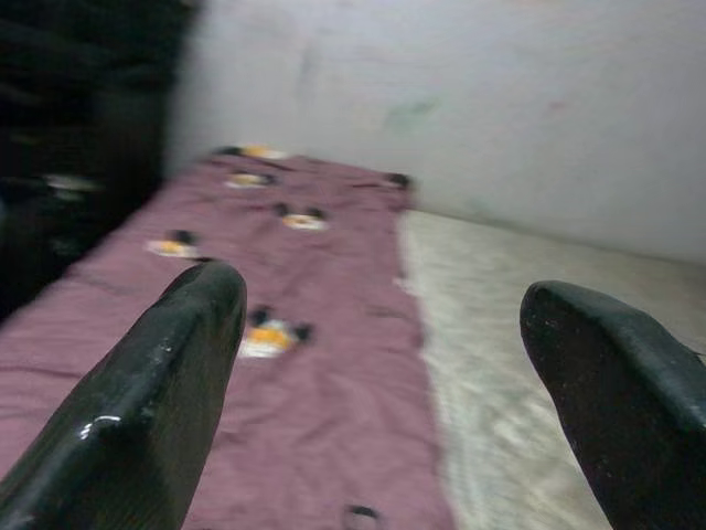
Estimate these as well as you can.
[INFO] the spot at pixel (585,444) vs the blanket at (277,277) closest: The spot at pixel (585,444).
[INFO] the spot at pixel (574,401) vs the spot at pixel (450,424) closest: The spot at pixel (574,401).
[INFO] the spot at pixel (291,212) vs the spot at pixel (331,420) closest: The spot at pixel (331,420).
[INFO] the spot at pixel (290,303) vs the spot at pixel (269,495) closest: The spot at pixel (269,495).
